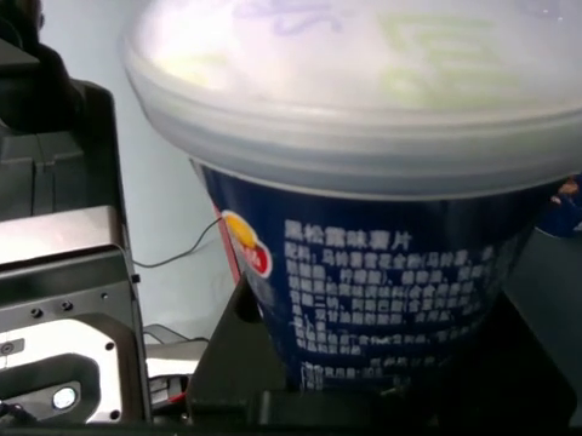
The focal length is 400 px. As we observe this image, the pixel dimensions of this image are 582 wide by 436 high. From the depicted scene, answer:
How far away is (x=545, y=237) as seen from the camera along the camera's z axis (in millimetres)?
306

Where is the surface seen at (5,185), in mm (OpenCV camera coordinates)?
(-319, -36, 467)

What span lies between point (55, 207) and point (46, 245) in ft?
0.16

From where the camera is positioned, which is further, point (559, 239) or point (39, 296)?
point (39, 296)

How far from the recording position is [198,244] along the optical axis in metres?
1.29

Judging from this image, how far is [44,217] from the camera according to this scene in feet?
1.46

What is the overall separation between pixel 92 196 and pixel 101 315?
0.465 feet

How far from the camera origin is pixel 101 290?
0.43 m

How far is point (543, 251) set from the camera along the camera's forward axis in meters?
0.30

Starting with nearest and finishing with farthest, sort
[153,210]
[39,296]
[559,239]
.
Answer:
[559,239] < [39,296] < [153,210]

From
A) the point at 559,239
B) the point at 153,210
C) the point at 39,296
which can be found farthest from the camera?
the point at 153,210

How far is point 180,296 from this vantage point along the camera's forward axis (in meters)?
1.20

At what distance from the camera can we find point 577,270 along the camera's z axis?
0.954 feet

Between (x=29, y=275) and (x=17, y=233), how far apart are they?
52 mm

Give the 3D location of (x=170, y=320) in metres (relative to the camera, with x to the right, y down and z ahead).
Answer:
(-0.345, 0.295, 1.167)

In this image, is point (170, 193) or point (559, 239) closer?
point (559, 239)

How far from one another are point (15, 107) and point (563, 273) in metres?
0.58

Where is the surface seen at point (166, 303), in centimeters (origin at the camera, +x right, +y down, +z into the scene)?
(-36.3, 25.2, 119.3)

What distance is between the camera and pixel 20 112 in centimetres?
47.6

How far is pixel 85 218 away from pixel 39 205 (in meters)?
0.06

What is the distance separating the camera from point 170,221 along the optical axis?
4.390 feet

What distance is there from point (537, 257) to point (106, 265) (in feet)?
1.34
